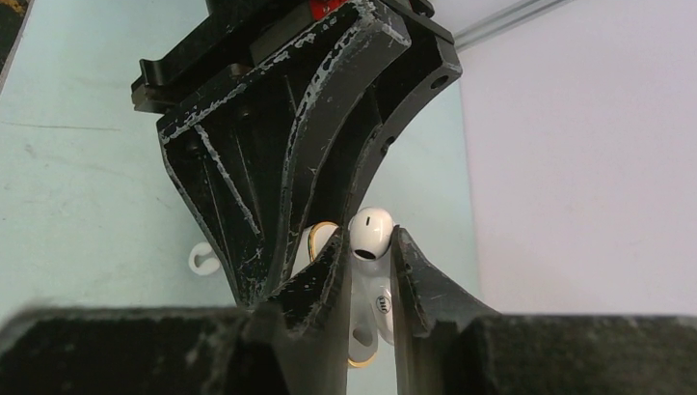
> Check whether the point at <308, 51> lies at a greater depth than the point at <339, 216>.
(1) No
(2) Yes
1
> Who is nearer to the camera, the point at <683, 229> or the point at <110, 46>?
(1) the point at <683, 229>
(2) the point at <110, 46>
2
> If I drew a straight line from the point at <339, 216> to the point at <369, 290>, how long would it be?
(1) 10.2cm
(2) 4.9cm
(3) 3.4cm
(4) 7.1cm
3
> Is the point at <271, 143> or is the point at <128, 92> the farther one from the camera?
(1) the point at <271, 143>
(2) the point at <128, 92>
2
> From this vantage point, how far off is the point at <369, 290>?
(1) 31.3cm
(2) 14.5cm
2
